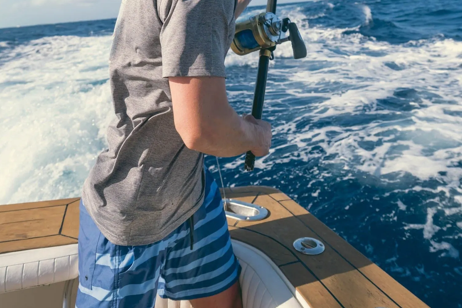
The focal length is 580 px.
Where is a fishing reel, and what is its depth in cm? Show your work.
Pixel: (267, 35)
Edge pixels: (235, 33), (301, 36)
Span in pixels = √((301 − 235)² + (36 − 33)²) = 66 px
True span ≈ 20.8 cm
Distance from the camera = focal length × true span ÷ span in pixels = 580 × 20.8 ÷ 66 = 182.8 cm
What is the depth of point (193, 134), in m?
1.29
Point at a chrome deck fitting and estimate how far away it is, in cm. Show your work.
Pixel: (244, 210)
Edge pixels: (223, 206), (267, 214)
Span in pixels = √((267 − 223)² + (214 − 206)²) = 45 px
True span ≈ 16.2 cm
Distance from the camera = focal length × true span ÷ span in pixels = 580 × 16.2 ÷ 45 = 208.8 cm
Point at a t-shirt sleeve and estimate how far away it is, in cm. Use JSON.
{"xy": [197, 24], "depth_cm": 123.9}
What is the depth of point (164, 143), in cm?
141.8
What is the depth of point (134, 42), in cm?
135.4
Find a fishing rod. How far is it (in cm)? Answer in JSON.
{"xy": [267, 27], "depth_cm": 179.4}
